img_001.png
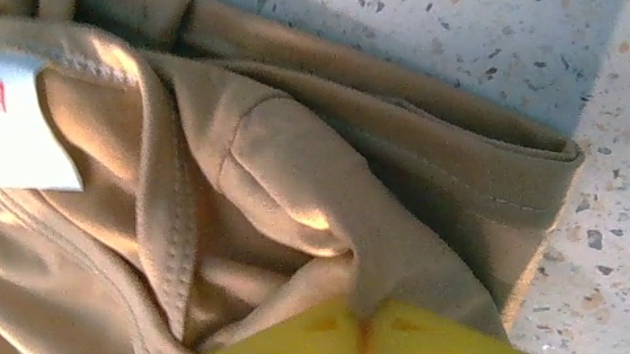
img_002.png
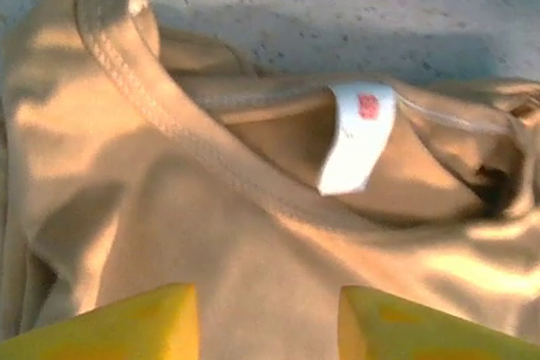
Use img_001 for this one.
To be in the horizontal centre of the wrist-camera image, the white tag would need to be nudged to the right.
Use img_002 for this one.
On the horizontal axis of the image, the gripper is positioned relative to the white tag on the left.
